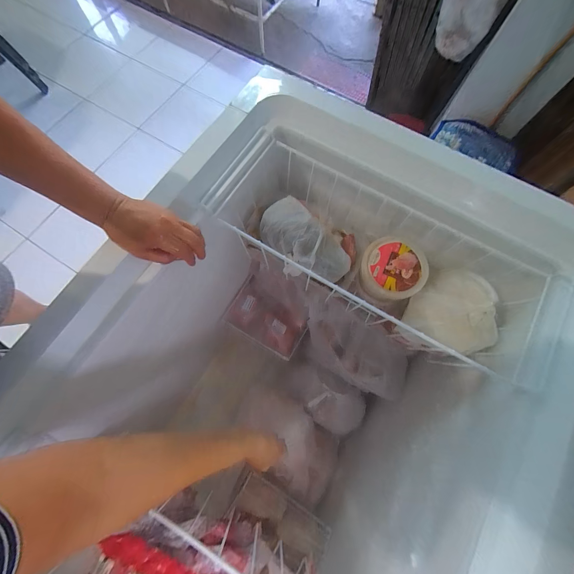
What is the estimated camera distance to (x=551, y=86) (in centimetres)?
85.6

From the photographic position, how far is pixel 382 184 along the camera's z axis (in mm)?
472

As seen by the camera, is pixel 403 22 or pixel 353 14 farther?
pixel 353 14

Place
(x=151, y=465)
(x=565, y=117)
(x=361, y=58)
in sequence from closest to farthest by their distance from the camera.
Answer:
(x=151, y=465), (x=565, y=117), (x=361, y=58)

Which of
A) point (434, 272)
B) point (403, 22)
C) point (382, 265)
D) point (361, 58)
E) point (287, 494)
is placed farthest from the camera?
point (361, 58)

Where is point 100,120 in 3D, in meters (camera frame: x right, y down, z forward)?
(-1.073, -0.955, 1.496)

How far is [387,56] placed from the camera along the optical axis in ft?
4.39

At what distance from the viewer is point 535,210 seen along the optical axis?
1.360ft

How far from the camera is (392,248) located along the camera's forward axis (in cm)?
47.8

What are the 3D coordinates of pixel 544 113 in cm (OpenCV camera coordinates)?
(89.5, -60.4, 90.4)

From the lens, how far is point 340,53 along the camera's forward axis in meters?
1.77

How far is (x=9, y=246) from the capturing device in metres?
1.21

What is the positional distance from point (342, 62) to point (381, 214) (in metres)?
1.92

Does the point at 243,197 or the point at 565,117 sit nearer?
the point at 243,197

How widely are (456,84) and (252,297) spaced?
1218mm

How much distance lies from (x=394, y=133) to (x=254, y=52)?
1.69 meters

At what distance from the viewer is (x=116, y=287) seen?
1.244ft

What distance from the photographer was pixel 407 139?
1.449ft

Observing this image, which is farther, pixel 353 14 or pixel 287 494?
pixel 353 14

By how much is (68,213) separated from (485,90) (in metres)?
1.98

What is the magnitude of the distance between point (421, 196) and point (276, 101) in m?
0.32

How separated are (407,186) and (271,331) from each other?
50.8 centimetres

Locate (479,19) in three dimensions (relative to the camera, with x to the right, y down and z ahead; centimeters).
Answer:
(64.3, -89.6, 87.1)
